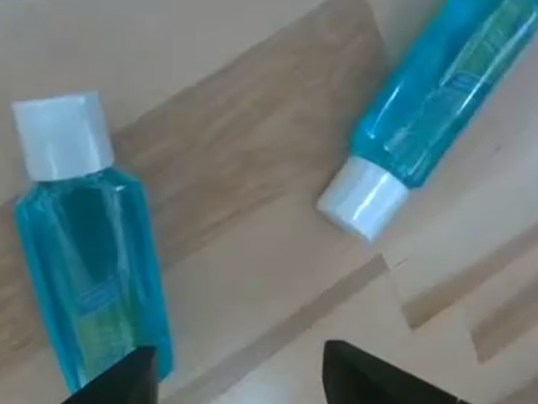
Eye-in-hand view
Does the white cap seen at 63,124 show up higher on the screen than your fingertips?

Yes.

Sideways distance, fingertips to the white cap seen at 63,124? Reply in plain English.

Taken left-right from the claw, the white cap seen at 63,124 is located 46 millimeters left.

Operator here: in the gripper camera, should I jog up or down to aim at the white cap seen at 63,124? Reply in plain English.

To aim directly at the white cap seen at 63,124, the end effector must shift, in its own camera frame, up.

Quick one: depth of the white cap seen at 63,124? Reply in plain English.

From the look of it, the white cap seen at 63,124 is 125 millimeters from the camera.

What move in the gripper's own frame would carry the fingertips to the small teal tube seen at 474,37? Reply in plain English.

From the current fingertip position, the small teal tube seen at 474,37 is reached by moving 74 millimeters right, 70 millimeters up and 64 millimeters forward.

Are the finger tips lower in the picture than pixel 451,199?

Yes.

